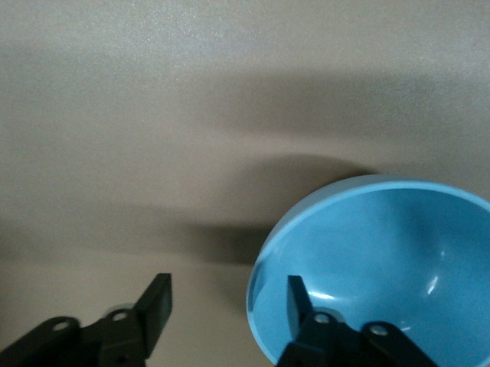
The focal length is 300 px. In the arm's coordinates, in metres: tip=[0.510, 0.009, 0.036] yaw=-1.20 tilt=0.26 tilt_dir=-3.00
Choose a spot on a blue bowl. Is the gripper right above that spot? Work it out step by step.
Blue bowl: at (383, 259)
Where the gripper would land: (236, 255)
Error right in the picture ≈ 0.097 m
Error up in the picture ≈ 0.003 m
Picture right, in the arm's axes = (cos(yaw), sin(yaw)) = (cos(-1.20), sin(-1.20)) = (0.362, -0.932)
Picture up, in the arm's axes = (-sin(yaw), cos(yaw)) = (0.932, 0.362)
Move = error right × picture right + error up × picture up = 0.097 × (0.362, -0.932) + 0.003 × (0.932, 0.362) = (0.038, -0.089) m
New position = tip + move = (0.510, 0.009) + (0.038, -0.089) = (0.548, -0.080) m
Distance to move = √(0.038² + (-0.089)²) = 0.097 m
Lined up (within 0.02 m)? 0.097 ≥ 0.02, so no
